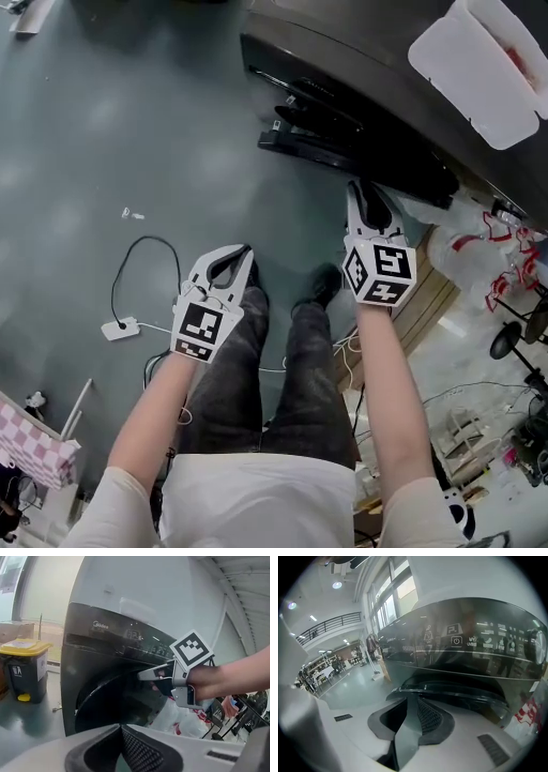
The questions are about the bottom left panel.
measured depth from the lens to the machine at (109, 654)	33.0 cm.
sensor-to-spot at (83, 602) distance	89.5 cm.
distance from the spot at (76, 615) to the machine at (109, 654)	16.4 cm.
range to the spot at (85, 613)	25.4 cm.
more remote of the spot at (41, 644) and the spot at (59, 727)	The spot at (41, 644).
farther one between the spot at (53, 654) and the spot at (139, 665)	The spot at (53, 654).
